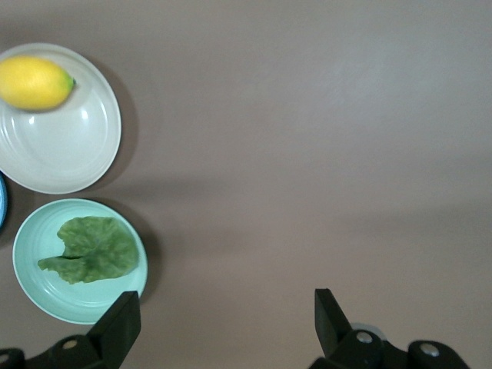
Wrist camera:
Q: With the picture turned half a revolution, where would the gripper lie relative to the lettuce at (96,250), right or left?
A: left
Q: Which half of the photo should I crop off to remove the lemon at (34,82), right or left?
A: left
